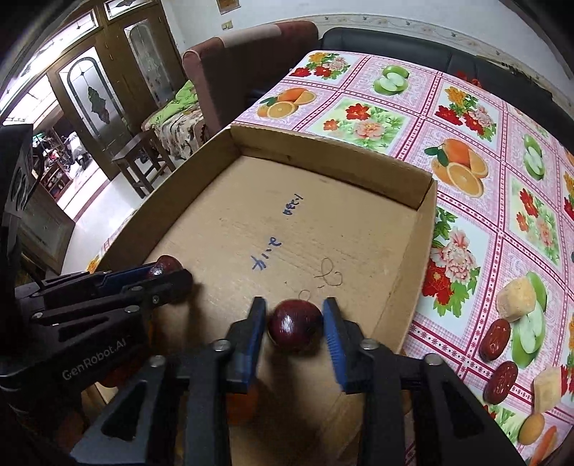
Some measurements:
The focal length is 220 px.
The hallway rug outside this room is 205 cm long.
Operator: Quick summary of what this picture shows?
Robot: A black gripper holds its fingers around a dark reddish round item over an open cardboard box in an indoor room.
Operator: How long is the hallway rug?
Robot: The hallway rug is 205 cm long.
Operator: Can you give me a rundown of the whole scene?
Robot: A black gripper is reaching into an open cardboard box, with a dark reddish round item between its fingers. The box sits on a patterned cover printed with fruit and flowers, and a few small brown and pale items lie to the right. Behind it are dark seating, a wooden stool and a doorway with decorative glass panels.
Operator: depth from camera for the spot at pixel (366,86)
Use cm.
Robot: 24.6 cm
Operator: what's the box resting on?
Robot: A fruit-and-flower patterned cover
